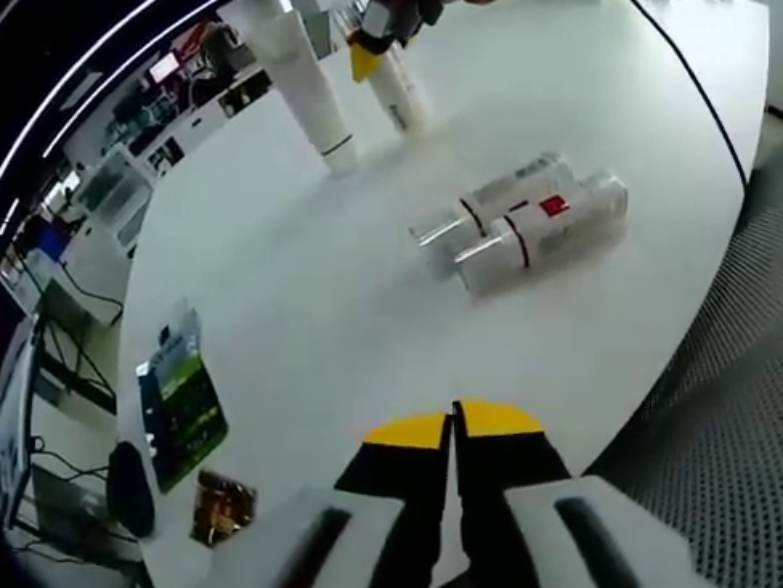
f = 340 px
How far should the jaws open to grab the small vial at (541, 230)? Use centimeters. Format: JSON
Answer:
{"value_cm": 3}
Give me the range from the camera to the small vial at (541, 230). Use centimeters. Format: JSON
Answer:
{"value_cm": 19}
